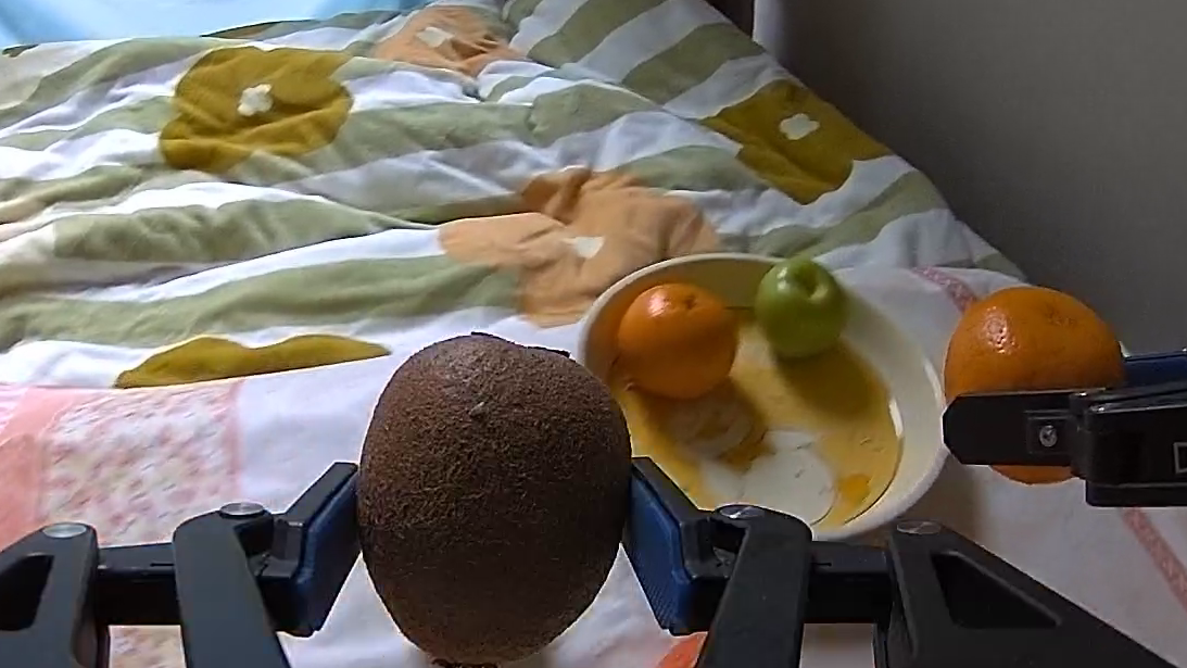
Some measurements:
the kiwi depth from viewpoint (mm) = 126
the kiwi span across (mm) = 45
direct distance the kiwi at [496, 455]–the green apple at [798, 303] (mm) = 325
